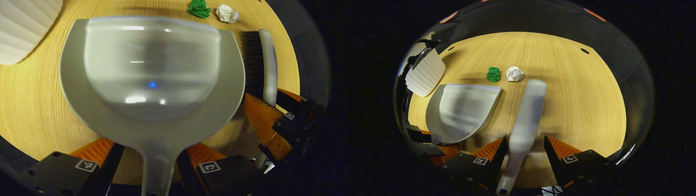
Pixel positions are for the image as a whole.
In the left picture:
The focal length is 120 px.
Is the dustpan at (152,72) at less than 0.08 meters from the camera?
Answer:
no
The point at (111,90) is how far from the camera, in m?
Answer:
0.156 meters
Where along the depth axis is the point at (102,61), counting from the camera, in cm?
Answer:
14.7 centimeters
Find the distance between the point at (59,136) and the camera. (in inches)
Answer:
5.4 inches
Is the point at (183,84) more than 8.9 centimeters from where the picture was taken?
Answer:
yes
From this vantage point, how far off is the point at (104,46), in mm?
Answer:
145 millimeters
